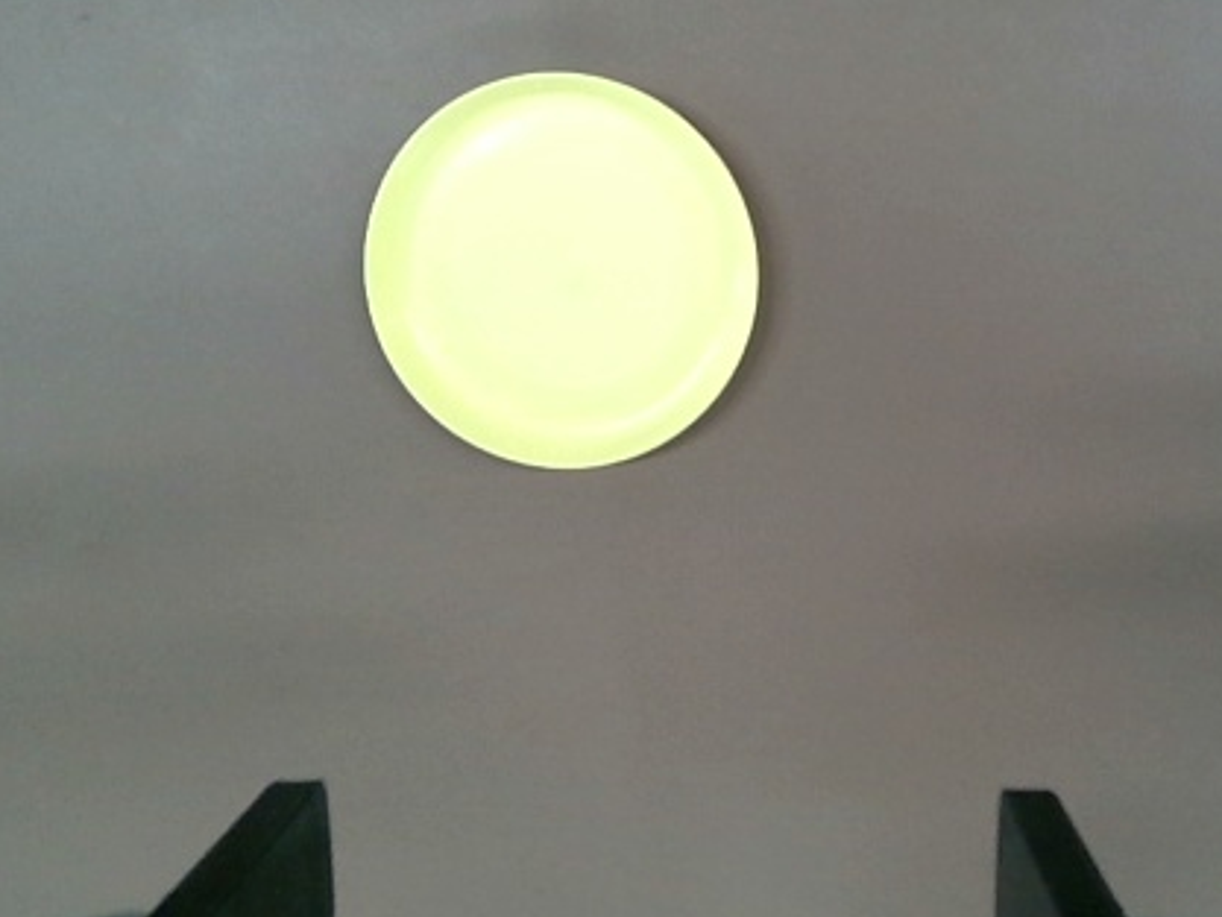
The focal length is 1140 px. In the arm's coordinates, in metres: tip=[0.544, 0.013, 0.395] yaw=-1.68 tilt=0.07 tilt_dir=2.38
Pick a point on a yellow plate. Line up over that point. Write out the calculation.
Yellow plate: pixel (558, 232)
Where the gripper would land: (756, 387)
Error right in the picture ≈ -0.094 m
Error up in the picture ≈ 0.076 m
Picture right, in the arm's axes = (cos(yaw), sin(yaw)) = (cos(-1.68), sin(-1.68)) = (-0.109, -0.994)
Picture up, in the arm's axes = (-sin(yaw), cos(yaw)) = (0.994, -0.109)
Move = error right × picture right + error up × picture up = -0.094 × (-0.109, -0.994) + 0.076 × (0.994, -0.109) = (0.086, 0.085) m
Target = tip + move = (0.544, 0.013) + (0.086, 0.085) = (0.630, 0.098) m
Distance to move = √(0.086² + 0.085²) = 0.121 m
Lined up before the move (within 0.02 m)? 0.121 ≥ 0.02, so no
